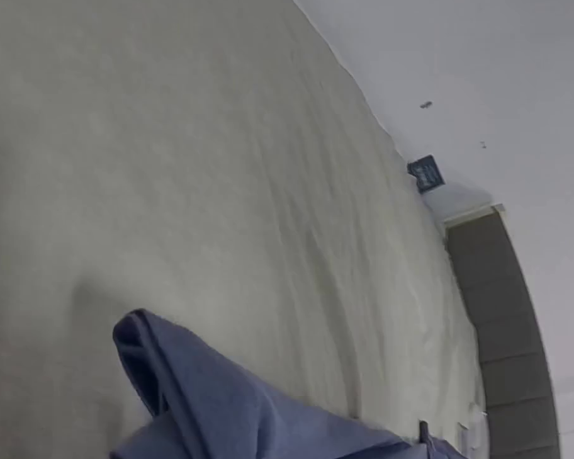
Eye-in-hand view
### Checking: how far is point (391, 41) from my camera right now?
Approx. 1.022 m

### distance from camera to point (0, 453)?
Approx. 0.077 m

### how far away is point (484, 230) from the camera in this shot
Approx. 1.424 m

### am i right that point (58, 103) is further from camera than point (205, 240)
No

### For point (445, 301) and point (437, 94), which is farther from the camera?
Point (437, 94)

